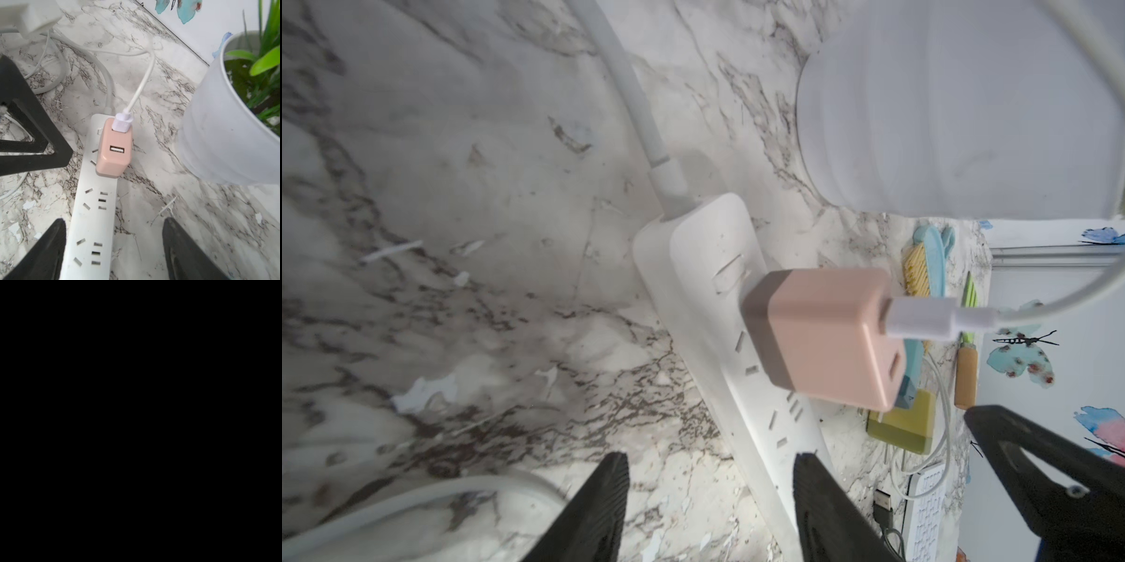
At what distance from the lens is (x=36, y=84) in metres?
0.21

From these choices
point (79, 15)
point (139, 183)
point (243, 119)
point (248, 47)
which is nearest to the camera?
point (243, 119)

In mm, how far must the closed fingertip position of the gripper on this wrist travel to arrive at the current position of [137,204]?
94

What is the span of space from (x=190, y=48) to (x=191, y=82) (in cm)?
12.6

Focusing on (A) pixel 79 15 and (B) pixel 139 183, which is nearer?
(B) pixel 139 183

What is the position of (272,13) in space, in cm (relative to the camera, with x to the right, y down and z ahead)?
(8.8, -8.1, 12.6)

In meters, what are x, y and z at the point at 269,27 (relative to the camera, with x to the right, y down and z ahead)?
(0.089, -0.075, 0.130)

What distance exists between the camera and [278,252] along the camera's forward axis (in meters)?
0.21

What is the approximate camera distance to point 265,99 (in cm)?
15.5

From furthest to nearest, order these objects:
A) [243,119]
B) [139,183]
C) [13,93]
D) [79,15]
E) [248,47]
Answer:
[79,15], [139,183], [248,47], [243,119], [13,93]

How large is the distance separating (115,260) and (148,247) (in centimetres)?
3.6

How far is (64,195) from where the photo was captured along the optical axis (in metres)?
0.16

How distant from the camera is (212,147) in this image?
15.4cm

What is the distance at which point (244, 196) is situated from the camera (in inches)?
9.02

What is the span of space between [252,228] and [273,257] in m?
0.03

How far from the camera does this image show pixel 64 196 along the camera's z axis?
6.45 inches

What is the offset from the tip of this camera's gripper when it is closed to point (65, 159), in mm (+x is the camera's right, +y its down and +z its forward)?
(-41, -36, 22)

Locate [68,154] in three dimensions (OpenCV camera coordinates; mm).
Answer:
(-57, 11, 116)

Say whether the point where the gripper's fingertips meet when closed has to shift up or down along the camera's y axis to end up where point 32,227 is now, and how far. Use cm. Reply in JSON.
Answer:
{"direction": "down", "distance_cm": 3.3}

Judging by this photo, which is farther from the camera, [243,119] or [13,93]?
[243,119]

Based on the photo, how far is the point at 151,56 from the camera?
302 millimetres

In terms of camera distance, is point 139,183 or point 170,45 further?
point 170,45

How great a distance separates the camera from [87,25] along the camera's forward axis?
0.30 m

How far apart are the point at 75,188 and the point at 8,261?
85 millimetres

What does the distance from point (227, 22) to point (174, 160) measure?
0.26 m

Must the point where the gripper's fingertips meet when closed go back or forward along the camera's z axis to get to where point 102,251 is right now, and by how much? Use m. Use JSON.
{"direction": "forward", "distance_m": 0.041}

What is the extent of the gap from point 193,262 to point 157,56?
30.9cm
